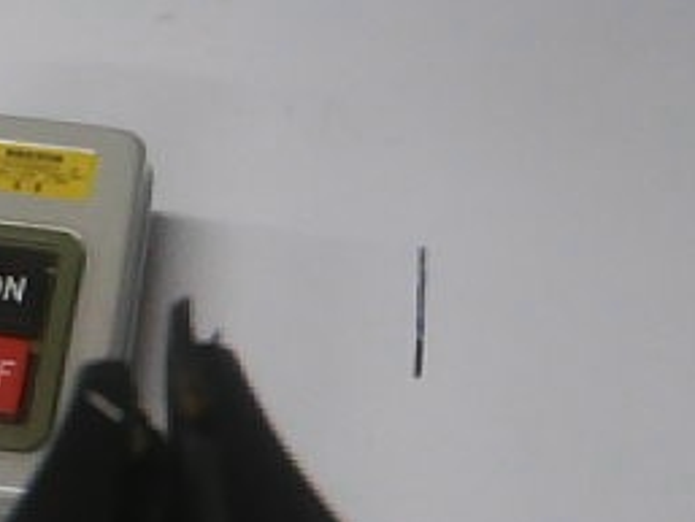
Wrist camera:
Of the spot at (17, 477) and the spot at (542, 453), the one sitting further away is the spot at (542, 453).
The depth at the spot at (90, 160) is 31.6 centimetres.
The distance separating the spot at (371, 158) and the spot at (214, 144) is roughly 4.5 centimetres.
